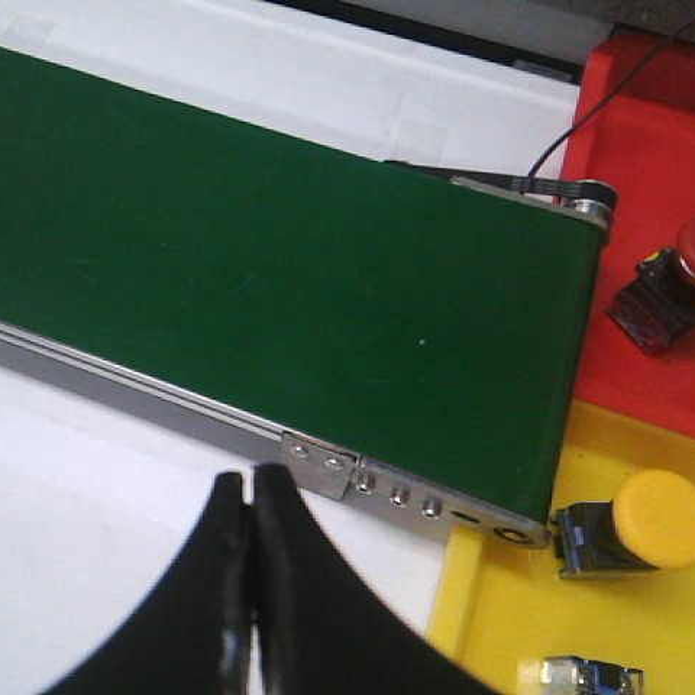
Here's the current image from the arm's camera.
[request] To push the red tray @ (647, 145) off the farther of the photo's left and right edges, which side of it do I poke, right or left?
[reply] right
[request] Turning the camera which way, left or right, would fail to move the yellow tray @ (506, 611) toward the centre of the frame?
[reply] left
